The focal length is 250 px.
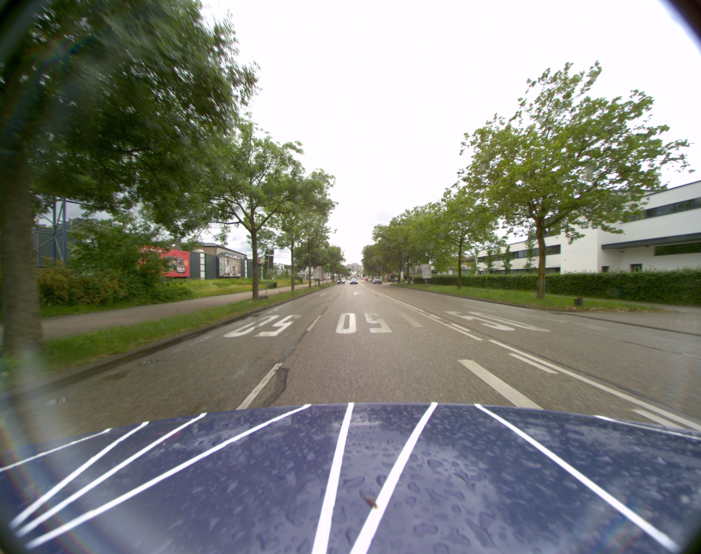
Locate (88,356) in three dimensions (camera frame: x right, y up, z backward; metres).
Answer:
(-5.14, -1.49, -4.80)

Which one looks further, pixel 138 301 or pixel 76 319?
pixel 138 301

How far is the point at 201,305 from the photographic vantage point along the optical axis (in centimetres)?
1453

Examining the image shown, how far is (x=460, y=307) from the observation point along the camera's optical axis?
13767mm

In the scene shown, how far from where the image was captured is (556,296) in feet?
51.2

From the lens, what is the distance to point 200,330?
25.6 feet

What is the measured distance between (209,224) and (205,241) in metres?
2.57

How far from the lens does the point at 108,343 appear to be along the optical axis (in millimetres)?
5430

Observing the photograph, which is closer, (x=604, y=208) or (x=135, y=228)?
(x=604, y=208)

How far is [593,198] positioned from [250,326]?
59.2 ft

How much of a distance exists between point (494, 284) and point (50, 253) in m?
38.3

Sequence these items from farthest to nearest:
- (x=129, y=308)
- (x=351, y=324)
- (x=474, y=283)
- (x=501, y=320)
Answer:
(x=474, y=283) > (x=129, y=308) > (x=501, y=320) > (x=351, y=324)

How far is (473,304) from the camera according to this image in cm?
1529

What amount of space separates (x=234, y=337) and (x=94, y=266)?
11.6 meters

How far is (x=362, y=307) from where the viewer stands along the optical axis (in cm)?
1328

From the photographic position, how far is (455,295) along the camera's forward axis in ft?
73.3

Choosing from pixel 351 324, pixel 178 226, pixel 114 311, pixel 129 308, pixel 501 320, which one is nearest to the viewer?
pixel 178 226

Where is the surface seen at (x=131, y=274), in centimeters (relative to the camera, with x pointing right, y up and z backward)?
(-1284, 31, -1430)

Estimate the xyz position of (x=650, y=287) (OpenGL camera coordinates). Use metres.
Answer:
(15.81, -0.42, -13.06)

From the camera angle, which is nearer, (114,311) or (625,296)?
(114,311)

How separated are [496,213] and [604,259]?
2376 cm

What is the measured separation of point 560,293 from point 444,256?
64.7ft

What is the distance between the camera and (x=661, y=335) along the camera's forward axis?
24.7 feet
